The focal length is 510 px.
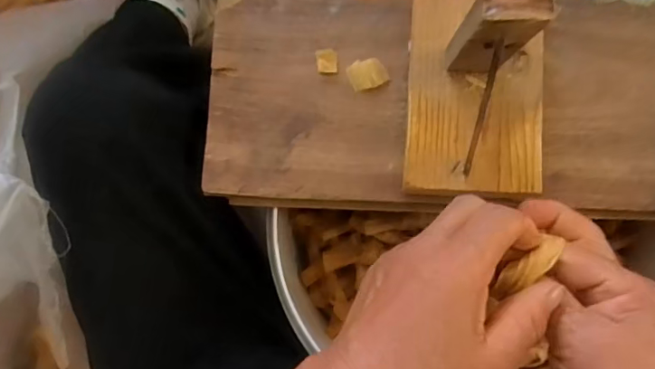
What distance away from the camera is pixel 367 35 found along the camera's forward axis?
377 mm

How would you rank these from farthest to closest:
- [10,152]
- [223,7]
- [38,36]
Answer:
[38,36]
[223,7]
[10,152]

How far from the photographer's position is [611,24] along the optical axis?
363 millimetres

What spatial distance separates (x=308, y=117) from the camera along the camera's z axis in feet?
1.200

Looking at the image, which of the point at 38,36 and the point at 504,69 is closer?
the point at 504,69

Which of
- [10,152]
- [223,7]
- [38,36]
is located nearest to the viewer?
[10,152]

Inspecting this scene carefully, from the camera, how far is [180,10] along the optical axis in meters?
0.585

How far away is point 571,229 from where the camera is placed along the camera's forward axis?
0.940ft

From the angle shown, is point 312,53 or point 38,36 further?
point 38,36

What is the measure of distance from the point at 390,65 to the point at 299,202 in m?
0.119

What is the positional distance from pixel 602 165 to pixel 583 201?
0.030m

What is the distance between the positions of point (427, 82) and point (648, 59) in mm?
160

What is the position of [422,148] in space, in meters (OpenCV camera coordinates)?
(0.064, -0.024, 0.340)

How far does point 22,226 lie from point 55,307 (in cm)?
6.2

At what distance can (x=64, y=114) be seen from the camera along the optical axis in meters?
0.333

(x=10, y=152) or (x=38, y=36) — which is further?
(x=38, y=36)

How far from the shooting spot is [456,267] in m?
0.231

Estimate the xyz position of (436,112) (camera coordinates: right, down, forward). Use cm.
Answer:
(7.3, -4.8, 34.3)

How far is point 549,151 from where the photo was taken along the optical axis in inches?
13.93

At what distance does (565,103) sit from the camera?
36.0 centimetres

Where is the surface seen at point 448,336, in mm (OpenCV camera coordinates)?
(53, 66, 222)

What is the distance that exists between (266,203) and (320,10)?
0.150 m

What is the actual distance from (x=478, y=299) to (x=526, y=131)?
155 millimetres
